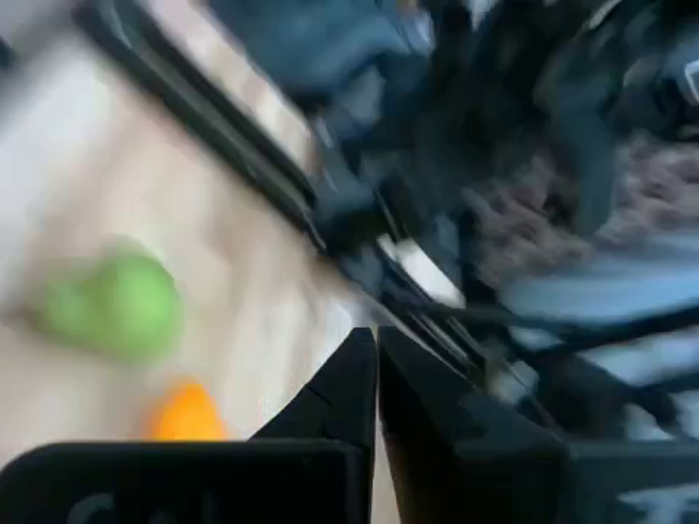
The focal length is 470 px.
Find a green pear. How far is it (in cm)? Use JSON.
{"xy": [111, 306], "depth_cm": 28.6}
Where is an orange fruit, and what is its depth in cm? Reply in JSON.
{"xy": [185, 419], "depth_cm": 30.7}
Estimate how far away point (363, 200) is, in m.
0.58
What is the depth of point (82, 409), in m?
0.30
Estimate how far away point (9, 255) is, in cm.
29.2
